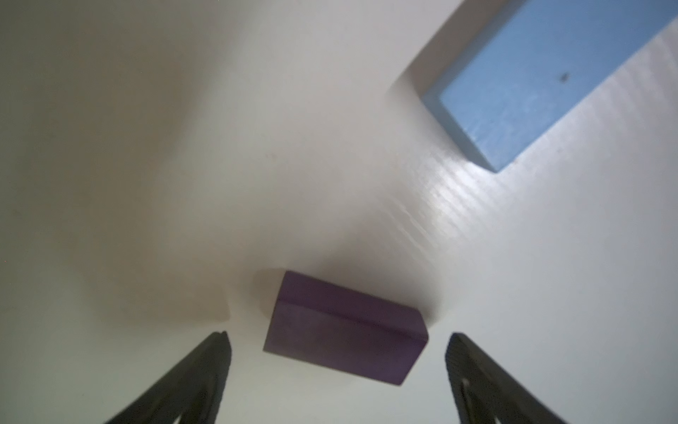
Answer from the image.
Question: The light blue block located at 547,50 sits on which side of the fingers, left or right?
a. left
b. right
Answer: b

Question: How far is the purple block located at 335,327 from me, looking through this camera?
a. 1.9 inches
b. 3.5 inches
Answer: b

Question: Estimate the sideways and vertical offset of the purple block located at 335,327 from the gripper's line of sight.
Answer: left: 0.0 inches / up: 0.4 inches

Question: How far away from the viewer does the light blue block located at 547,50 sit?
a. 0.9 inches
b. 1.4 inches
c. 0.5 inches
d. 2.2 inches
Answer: d

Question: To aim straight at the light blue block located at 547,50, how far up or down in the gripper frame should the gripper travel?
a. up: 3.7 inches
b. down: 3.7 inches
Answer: a

